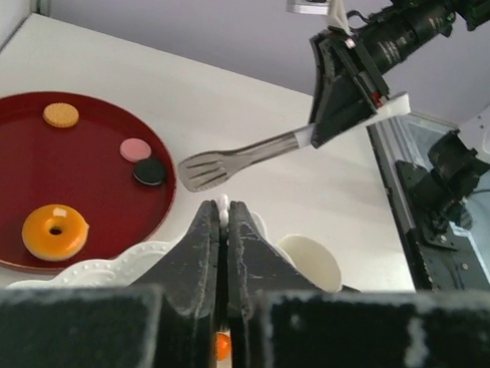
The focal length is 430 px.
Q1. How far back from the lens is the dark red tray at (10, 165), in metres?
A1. Estimated at 0.557 metres.

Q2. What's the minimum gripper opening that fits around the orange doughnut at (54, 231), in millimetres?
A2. Around 68 millimetres across.

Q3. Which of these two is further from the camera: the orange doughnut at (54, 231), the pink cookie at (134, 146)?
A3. Probably the pink cookie.

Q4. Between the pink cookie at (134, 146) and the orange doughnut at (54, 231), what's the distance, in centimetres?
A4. Just about 19.2 centimetres.

